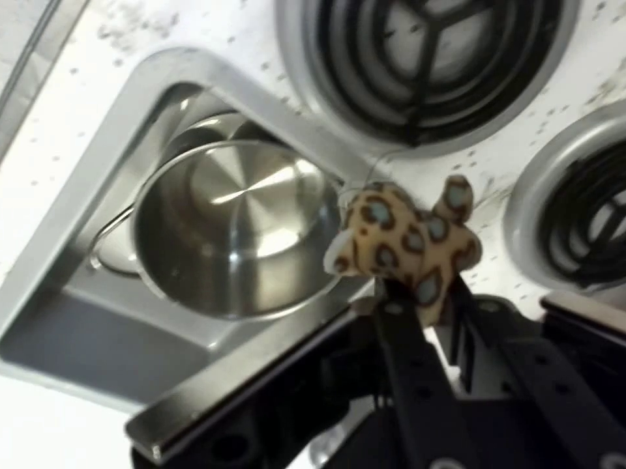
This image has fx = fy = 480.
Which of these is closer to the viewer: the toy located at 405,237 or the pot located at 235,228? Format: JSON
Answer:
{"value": "toy"}
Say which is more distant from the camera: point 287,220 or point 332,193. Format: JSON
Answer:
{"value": "point 287,220"}
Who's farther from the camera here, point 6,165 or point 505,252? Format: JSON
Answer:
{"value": "point 505,252"}
